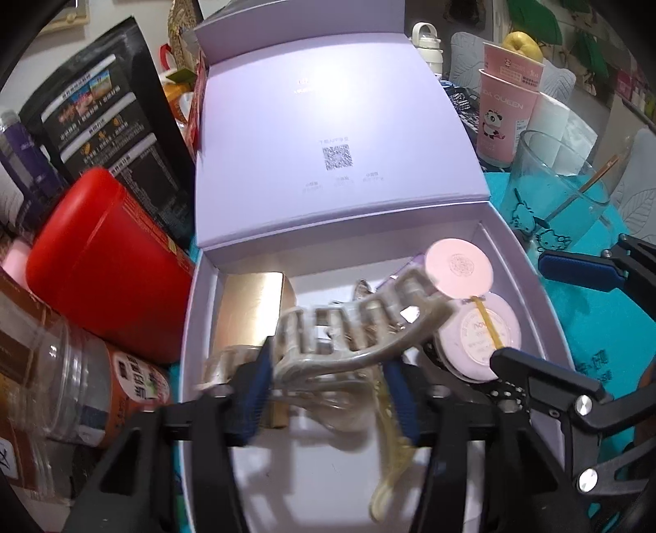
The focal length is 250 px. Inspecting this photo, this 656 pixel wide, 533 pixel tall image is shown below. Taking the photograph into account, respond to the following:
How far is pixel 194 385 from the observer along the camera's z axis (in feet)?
0.41

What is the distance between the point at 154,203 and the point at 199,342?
0.480 ft

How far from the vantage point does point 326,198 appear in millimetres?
161

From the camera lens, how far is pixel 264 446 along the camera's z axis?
0.14 meters

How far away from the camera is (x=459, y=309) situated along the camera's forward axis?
0.13 m

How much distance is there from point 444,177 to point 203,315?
0.19 meters

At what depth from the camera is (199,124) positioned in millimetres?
173

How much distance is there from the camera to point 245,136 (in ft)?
0.55

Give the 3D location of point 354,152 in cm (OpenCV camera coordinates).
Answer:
(2.0, -8.8, 16.1)

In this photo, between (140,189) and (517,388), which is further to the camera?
(140,189)

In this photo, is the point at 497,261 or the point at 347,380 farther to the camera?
the point at 497,261

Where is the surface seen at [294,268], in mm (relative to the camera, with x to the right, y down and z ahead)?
(-25, -7, 195)

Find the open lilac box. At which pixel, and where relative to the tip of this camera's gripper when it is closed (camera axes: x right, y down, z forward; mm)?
(529, 287), offset (134, -28, -4)

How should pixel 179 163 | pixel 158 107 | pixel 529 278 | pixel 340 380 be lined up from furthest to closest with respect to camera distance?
pixel 179 163 > pixel 158 107 > pixel 529 278 > pixel 340 380

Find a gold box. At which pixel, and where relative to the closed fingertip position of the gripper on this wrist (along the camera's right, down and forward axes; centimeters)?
(250, 311), offset (-4.8, -1.3, 2.2)

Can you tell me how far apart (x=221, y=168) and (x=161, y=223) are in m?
0.09

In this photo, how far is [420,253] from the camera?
0.644 feet

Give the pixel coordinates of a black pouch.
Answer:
(102, 122)

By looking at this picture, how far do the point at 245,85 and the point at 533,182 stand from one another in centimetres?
24.8

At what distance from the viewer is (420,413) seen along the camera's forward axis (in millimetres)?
66

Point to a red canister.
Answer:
(102, 262)
